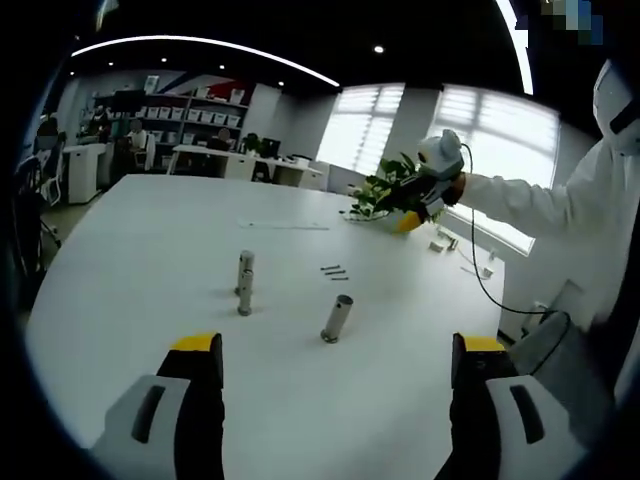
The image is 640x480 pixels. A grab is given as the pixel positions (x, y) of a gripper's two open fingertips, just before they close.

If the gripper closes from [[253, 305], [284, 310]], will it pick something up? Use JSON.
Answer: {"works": false, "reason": "misses"}

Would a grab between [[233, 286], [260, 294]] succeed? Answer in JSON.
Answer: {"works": true}

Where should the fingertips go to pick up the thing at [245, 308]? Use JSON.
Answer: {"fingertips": [[231, 290], [259, 294]]}

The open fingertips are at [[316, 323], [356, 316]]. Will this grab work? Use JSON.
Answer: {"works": true}

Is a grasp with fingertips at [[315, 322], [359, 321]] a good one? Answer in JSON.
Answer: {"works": true}

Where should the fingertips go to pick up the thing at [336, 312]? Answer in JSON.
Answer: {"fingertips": [[321, 312], [352, 325]]}

